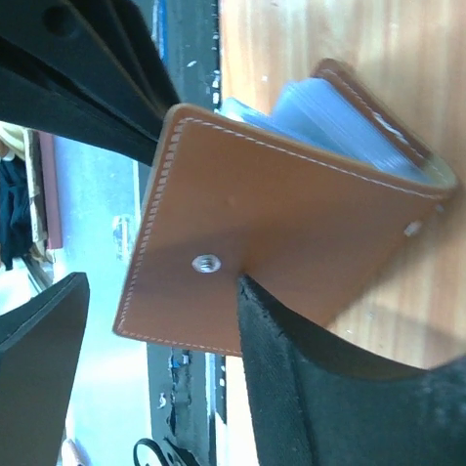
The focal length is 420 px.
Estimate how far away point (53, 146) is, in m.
0.634
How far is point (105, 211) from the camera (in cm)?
43.5
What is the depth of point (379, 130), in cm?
13.2
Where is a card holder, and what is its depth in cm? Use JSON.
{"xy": [269, 209], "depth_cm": 12.8}
